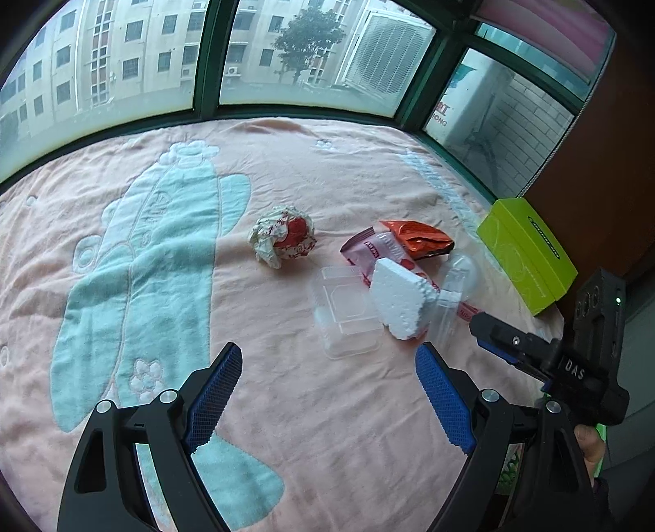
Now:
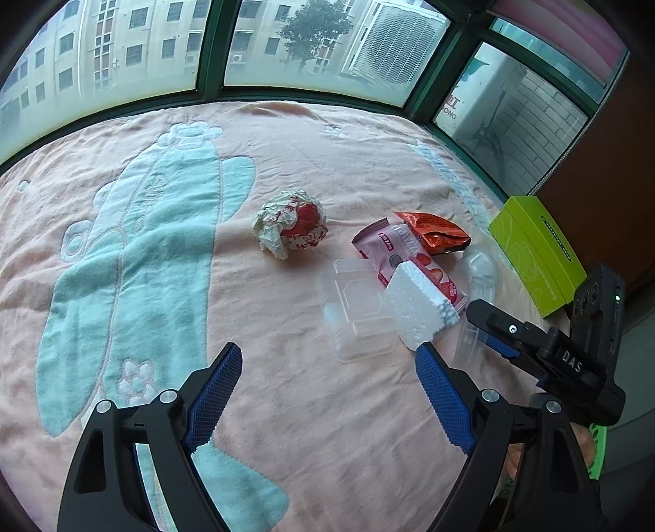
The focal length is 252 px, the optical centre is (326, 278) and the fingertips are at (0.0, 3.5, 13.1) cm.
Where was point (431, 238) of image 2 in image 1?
[414, 243]
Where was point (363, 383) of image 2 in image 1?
[351, 378]
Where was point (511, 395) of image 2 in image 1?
[506, 391]
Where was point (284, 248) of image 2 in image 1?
[278, 258]
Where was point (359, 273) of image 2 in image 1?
[346, 279]
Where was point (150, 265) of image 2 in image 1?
[157, 276]
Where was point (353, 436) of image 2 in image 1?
[342, 426]
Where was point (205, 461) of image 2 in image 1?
[208, 448]
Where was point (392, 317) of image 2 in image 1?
[376, 317]
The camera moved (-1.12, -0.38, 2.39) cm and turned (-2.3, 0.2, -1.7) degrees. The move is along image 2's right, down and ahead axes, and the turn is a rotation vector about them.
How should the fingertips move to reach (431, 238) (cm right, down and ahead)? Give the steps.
Match in image 1: (414, 243)
Lens distortion: too large to triangulate
Depth by eye ≈ 25.4 cm
Right of the camera ≈ 11.4 cm
Down from the camera ≈ -4.3 cm
Offset = (right, down, depth) - fingertips = (11.4, -4.3, 25.4) - (0.0, 3.5, 13.1) = (11.4, -7.8, 12.3) cm
Between the fingers? no
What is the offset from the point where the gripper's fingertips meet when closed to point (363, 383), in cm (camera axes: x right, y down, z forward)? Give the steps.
Match in image 1: (351, 378)
Lens distortion: too large to triangulate
Depth by eye ≈ 18.5 cm
Right of the camera ≈ 2.9 cm
Down from the camera ≈ 8.3 cm
Offset = (right, down, depth) - fingertips = (2.9, 8.3, 18.5) - (0.0, 3.5, 13.1) = (2.9, 4.8, 5.4) cm
Between the fingers? no
